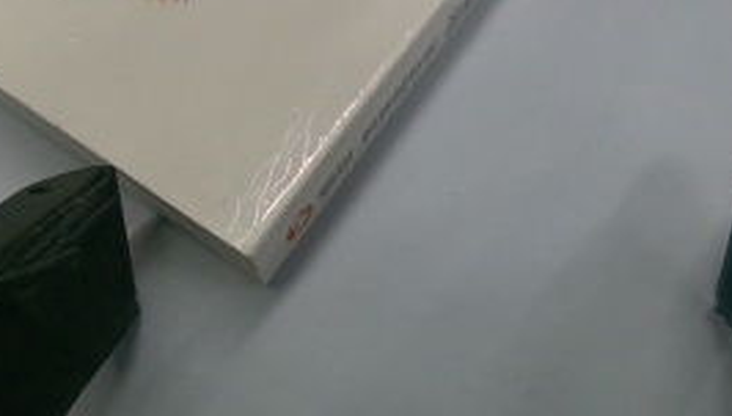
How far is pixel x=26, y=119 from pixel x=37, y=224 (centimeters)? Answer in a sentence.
The distance separating pixel x=26, y=119 and pixel x=37, y=224 is roughly 3.7 centimeters.

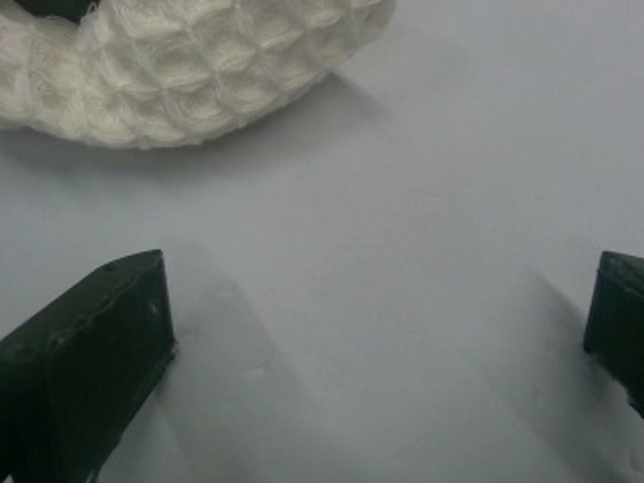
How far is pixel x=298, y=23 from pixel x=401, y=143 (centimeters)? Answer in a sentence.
The distance separating pixel x=298, y=23 and pixel x=401, y=143 is roughly 4.3 centimeters.

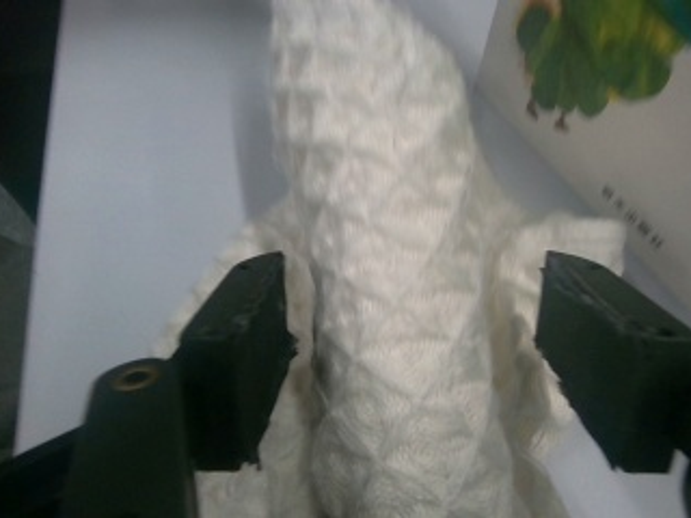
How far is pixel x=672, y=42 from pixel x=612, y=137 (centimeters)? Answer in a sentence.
The distance separating pixel x=672, y=42 and pixel x=612, y=137 is roughly 3.2 centimeters.

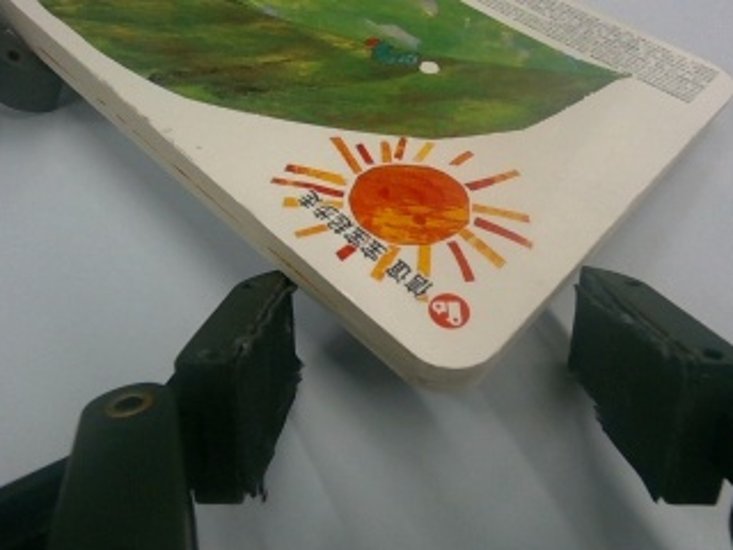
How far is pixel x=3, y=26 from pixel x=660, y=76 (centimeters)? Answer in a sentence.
The distance separating pixel x=3, y=26 and pixel x=660, y=76 is roughly 18.5 centimeters.

